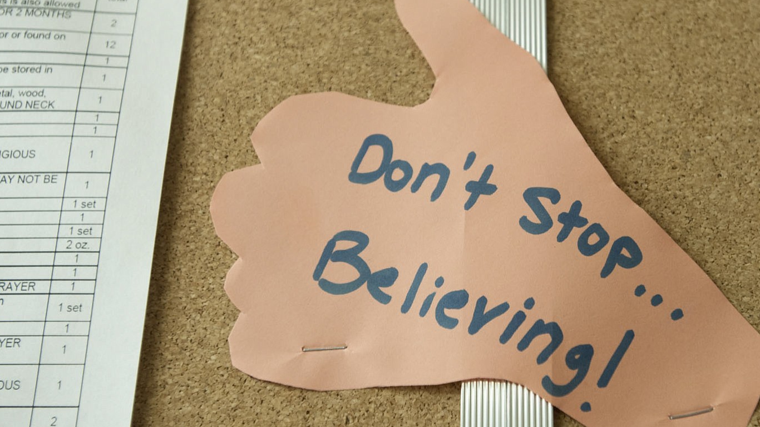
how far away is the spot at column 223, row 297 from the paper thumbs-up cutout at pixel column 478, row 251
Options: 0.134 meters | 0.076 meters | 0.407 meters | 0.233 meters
0.076 meters
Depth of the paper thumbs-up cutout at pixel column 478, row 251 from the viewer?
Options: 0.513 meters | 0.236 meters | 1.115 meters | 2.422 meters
0.236 meters
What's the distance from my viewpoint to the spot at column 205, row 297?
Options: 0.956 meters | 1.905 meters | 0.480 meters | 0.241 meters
0.241 meters
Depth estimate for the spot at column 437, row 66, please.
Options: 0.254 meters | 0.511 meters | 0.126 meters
0.254 meters
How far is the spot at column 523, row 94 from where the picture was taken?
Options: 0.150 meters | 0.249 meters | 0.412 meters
0.249 meters
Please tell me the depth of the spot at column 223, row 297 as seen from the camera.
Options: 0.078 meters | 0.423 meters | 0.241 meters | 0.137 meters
0.241 meters
